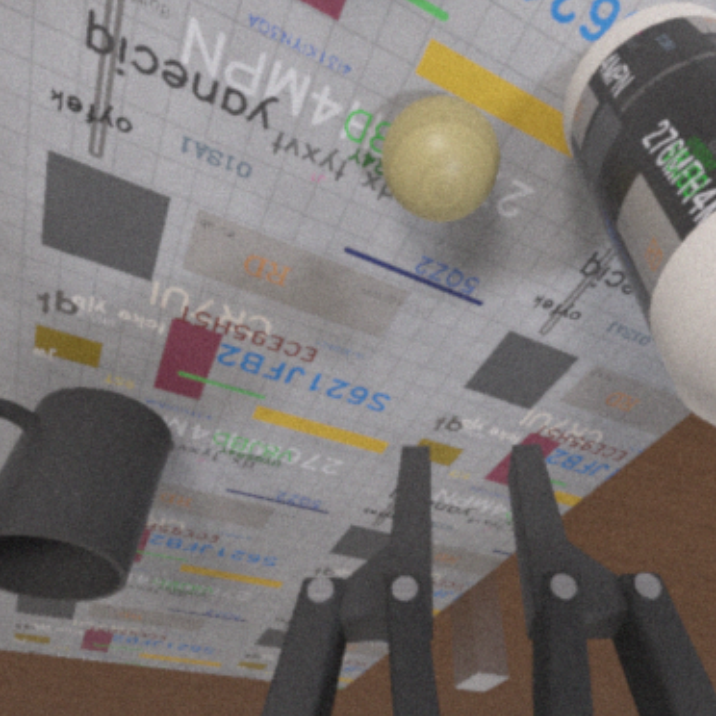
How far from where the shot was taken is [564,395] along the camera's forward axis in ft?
1.078

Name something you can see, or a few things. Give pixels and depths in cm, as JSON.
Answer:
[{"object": "mug", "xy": [56, 491], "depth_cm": 29.5}, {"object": "ball", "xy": [441, 158], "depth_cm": 19.4}]

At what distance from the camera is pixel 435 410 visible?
34.3 cm

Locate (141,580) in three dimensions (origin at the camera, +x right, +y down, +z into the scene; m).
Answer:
(-0.176, 0.185, 0.507)

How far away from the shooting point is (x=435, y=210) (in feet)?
0.678

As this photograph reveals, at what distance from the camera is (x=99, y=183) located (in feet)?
0.836

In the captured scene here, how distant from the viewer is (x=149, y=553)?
0.474 meters

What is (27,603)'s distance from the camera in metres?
0.543

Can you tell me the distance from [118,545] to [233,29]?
9.22 inches

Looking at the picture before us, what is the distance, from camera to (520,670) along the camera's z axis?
2477mm

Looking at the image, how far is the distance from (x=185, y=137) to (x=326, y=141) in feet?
0.175

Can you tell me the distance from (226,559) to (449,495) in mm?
193

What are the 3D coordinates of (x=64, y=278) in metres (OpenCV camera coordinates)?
(-0.132, -0.036, 0.290)

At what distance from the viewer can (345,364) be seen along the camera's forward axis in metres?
0.320
